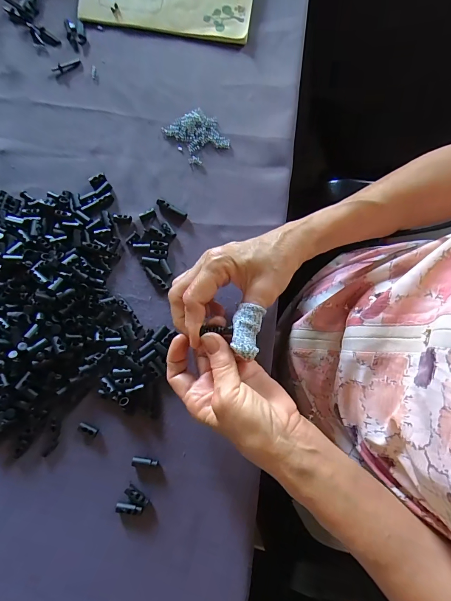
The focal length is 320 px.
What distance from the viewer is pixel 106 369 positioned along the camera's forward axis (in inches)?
12.46

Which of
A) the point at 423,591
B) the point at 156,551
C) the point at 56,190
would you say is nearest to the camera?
the point at 423,591

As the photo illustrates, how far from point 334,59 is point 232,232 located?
38.3 centimetres

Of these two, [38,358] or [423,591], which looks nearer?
[423,591]

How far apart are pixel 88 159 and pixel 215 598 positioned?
46.2 centimetres

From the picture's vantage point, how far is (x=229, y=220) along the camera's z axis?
1.154ft

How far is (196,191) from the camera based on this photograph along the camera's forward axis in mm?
360

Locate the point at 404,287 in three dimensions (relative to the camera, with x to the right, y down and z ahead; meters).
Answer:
(0.136, -0.010, 0.243)

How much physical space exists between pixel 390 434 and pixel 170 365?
181mm

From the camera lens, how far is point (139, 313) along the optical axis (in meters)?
0.333

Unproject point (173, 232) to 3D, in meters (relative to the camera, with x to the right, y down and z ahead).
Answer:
(-0.056, -0.073, 0.343)

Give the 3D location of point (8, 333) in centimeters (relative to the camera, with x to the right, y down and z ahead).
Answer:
(-20.8, 3.2, 30.7)

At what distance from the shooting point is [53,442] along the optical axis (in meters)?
0.308

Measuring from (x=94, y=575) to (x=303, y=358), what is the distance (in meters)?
0.283

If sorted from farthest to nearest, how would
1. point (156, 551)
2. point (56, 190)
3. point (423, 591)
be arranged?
point (56, 190), point (156, 551), point (423, 591)

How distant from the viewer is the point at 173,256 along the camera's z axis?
1.127ft

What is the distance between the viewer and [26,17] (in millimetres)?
393

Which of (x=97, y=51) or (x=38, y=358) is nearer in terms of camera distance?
(x=38, y=358)

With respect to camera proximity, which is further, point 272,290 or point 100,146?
point 100,146

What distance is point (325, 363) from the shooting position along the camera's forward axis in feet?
1.056

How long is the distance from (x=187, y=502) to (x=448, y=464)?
0.742 feet

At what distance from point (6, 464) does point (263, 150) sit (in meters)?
0.420

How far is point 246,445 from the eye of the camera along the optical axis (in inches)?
8.97
